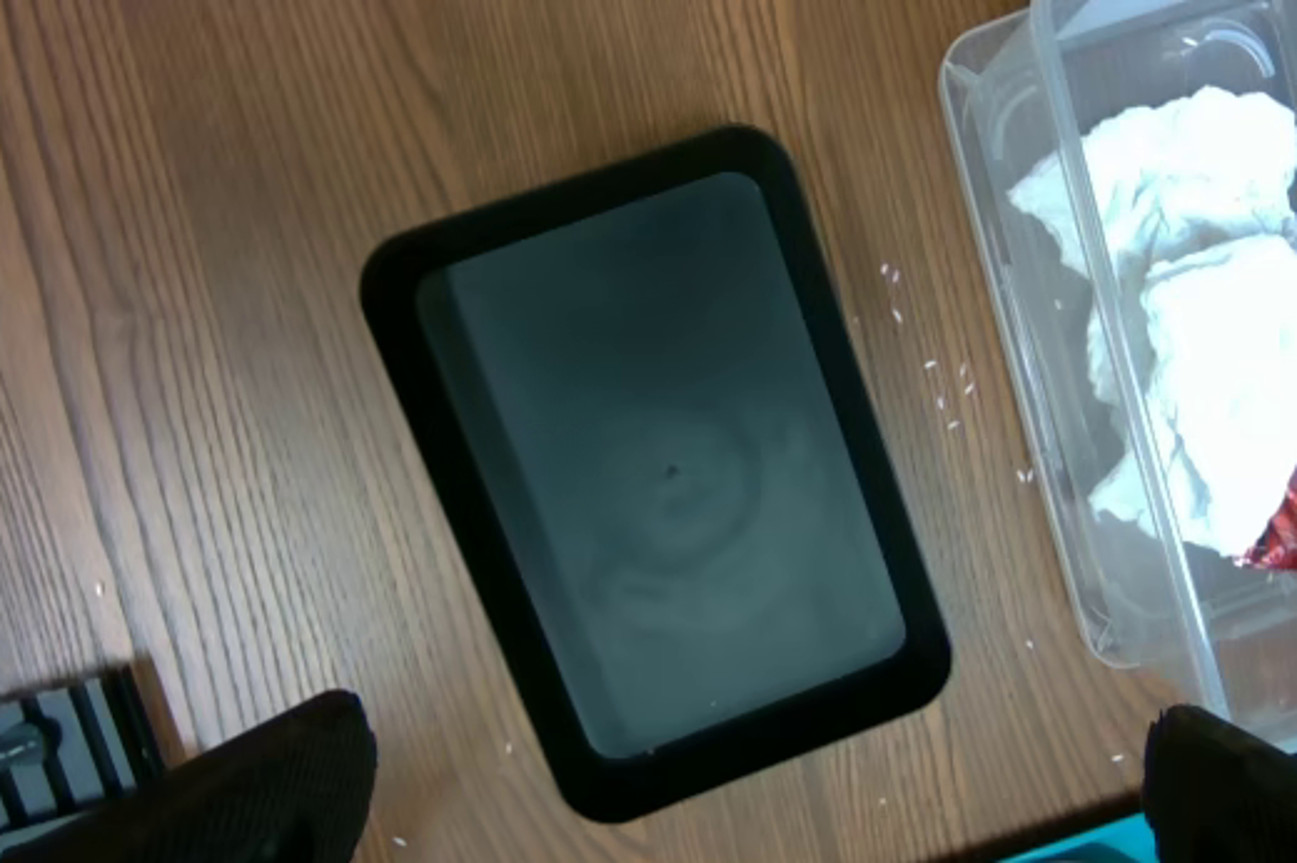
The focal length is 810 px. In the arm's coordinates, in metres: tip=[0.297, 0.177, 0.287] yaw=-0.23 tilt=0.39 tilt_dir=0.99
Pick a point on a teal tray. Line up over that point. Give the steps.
Teal tray: pixel (1113, 846)
Where the gripper would land: (672, 465)
Gap right in the picture ≈ 0.232 m
Gap up in the picture ≈ -0.203 m
Picture right, in the arm's axes = (cos(yaw), sin(yaw)) = (cos(-0.23), sin(-0.23)) = (0.974, -0.228)
Picture up, in the arm's axes = (-sin(yaw), cos(yaw)) = (0.228, 0.974)
Move = gap right × picture right + gap up × picture up = 0.232 × (0.974, -0.228) + (-0.203) × (0.228, 0.974) = (0.180, -0.251) m
Target = tip + move = (0.297, 0.177) + (0.180, -0.251) = (0.477, -0.074) m
Distance to move = √(0.180² + (-0.251)²) = 0.309 m
Lined up before the move (within 0.02 m)? 0.309 ≥ 0.02, so no
